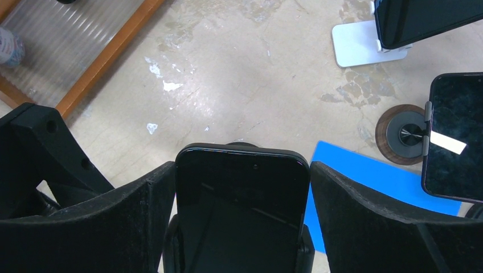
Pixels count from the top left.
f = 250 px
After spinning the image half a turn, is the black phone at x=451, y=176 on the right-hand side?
No.
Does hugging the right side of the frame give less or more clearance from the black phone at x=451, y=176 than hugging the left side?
Less.
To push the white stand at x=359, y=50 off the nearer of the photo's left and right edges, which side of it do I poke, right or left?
Left.
